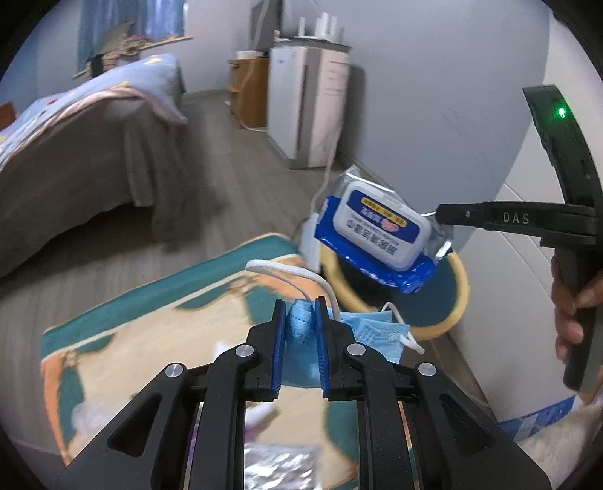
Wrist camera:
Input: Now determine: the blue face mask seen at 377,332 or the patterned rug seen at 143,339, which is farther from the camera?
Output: patterned rug
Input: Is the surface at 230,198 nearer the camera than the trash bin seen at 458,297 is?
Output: no
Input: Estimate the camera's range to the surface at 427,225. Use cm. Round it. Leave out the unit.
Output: 19
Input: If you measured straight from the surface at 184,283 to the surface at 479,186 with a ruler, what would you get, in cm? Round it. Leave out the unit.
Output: 74
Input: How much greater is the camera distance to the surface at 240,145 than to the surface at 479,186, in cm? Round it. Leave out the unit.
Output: 70
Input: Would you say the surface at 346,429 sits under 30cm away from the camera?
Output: yes
